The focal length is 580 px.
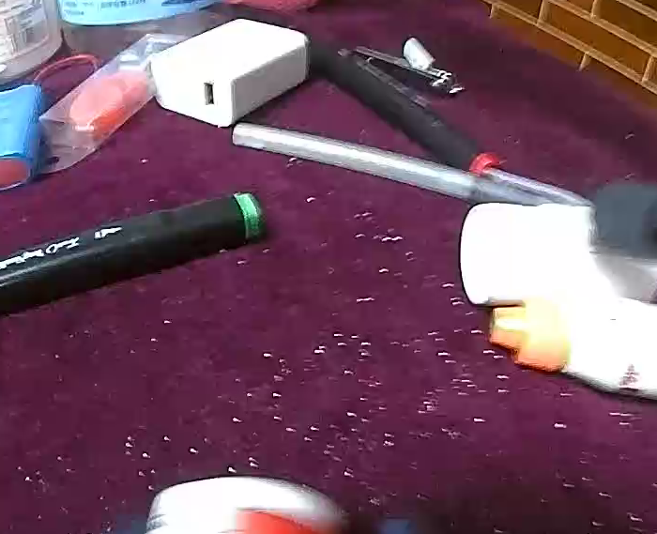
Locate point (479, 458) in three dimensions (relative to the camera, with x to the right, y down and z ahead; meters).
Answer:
(0.039, 0.047, 0.138)

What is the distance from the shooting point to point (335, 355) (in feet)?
0.517

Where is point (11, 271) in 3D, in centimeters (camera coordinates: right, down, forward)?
(-9.3, -0.2, 15.5)

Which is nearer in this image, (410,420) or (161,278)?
(410,420)

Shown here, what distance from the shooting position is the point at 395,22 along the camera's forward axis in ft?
1.062

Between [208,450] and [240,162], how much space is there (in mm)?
124

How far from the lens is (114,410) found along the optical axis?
13.8 centimetres

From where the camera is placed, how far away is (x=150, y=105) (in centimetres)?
25.7

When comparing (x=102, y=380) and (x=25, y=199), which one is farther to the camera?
(x=25, y=199)

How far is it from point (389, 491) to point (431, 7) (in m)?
0.281

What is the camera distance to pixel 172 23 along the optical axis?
0.918 ft

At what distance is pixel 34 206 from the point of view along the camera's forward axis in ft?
0.651

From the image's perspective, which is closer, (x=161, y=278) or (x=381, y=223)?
(x=161, y=278)

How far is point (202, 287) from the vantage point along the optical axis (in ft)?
0.566

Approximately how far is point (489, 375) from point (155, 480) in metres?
0.094

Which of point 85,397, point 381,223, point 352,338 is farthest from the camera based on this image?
point 381,223

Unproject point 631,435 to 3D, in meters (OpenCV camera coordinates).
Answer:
(0.089, 0.044, 0.146)

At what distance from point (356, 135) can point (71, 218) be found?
120 millimetres

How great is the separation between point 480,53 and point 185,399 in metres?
0.240

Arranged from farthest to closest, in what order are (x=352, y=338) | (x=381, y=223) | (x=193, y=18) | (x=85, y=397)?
(x=193, y=18) → (x=381, y=223) → (x=352, y=338) → (x=85, y=397)

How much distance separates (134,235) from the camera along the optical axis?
16.9cm

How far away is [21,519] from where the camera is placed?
4.47 inches

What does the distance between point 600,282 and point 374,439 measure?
8.0cm
